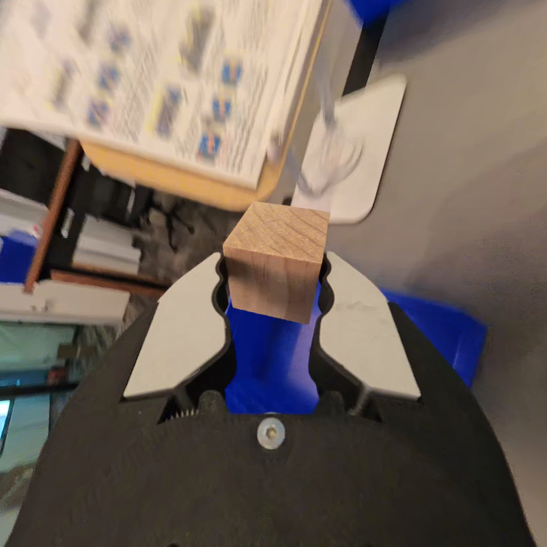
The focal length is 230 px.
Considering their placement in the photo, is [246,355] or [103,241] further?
[103,241]

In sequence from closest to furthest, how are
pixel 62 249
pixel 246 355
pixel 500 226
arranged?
pixel 500 226 < pixel 246 355 < pixel 62 249

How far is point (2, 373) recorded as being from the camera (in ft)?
12.91

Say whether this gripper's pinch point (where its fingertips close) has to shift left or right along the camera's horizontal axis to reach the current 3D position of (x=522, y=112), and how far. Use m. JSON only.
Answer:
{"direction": "right", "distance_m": 0.266}

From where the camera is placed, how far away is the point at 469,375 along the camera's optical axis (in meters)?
0.19

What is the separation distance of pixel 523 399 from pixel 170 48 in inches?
19.75

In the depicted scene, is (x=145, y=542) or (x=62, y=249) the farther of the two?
(x=62, y=249)

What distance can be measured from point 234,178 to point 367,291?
0.21 metres

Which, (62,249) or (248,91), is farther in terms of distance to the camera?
(62,249)

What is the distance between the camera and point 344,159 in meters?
0.38

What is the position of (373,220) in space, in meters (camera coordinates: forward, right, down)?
(0.336, 0.146, -0.077)

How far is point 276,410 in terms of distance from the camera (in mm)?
340

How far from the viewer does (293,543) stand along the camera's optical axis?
0.119 feet

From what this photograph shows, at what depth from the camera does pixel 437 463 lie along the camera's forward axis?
0.05 metres

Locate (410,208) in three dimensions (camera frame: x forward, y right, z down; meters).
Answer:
(0.304, 0.182, -0.085)

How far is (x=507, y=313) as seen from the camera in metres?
0.22

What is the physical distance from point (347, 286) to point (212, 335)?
58 mm

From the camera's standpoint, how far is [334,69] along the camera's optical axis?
459mm

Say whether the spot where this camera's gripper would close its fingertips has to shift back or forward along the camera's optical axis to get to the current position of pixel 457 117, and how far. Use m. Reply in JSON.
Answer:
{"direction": "forward", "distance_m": 0.145}

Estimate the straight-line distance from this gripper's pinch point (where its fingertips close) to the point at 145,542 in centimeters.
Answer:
12.1

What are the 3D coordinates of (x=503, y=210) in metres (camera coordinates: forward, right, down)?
(0.240, 0.240, -0.066)

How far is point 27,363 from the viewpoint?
430.5 cm

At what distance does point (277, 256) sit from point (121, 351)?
7.1 cm

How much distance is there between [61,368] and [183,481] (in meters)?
7.04

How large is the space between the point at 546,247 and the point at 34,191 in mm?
1748

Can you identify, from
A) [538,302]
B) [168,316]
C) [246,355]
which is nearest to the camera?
[168,316]

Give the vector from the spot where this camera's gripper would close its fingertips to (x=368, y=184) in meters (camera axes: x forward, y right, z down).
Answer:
(0.206, 0.144, -0.125)
